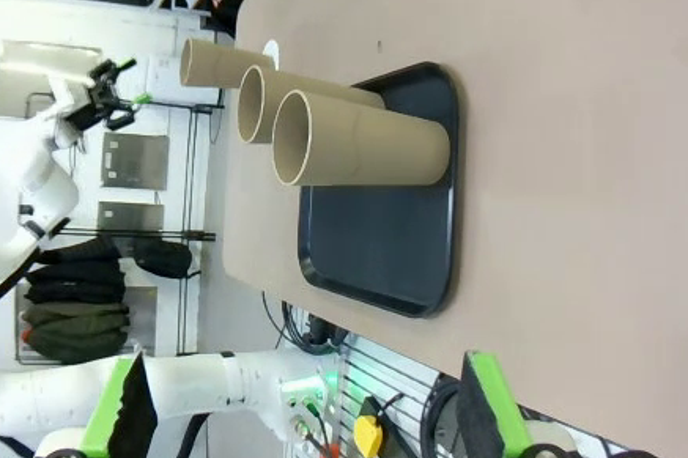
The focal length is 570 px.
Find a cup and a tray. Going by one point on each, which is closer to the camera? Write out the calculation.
Cup: at (331, 144), depth ≈ 47.8 cm
Tray: at (377, 246), depth ≈ 65.7 cm
Compare the depths: 47.8 < 65.7
Closer: cup
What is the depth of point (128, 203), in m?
4.310
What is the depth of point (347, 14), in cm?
75.1
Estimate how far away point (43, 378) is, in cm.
96.9
